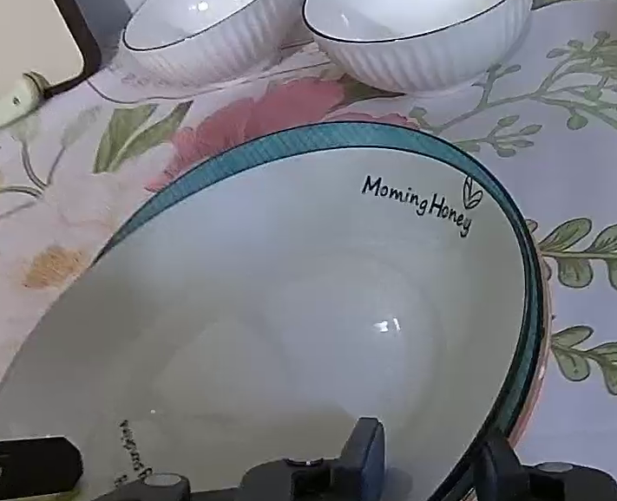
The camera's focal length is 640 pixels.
Please report how much more distance separates the camera from the spot at pixel (169, 89) than from the spot at pixel (199, 432). Answer: 9.3 inches
How far do you reckon the spot at pixel (210, 300) is from the spot at pixel (519, 3)? Answer: 7.5 inches
Find the depth of the spot at pixel (378, 387). Answer: 7.6 inches
